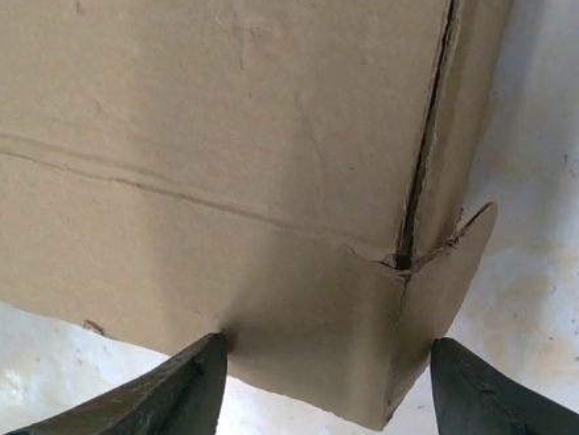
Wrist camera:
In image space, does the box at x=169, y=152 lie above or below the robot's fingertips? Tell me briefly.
The box at x=169, y=152 appears above the robot's fingertips in the photo.
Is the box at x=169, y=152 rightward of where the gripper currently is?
no
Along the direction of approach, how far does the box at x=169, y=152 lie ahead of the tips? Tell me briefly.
About 2.9 centimeters along the axis.
